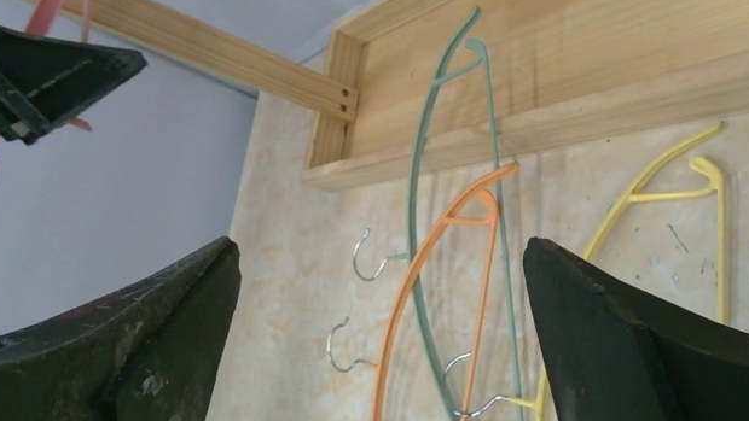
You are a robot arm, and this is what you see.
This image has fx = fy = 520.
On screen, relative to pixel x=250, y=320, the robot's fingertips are higher.
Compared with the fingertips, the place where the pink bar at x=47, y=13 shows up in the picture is higher.
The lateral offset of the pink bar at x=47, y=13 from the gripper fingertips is 288 mm left.
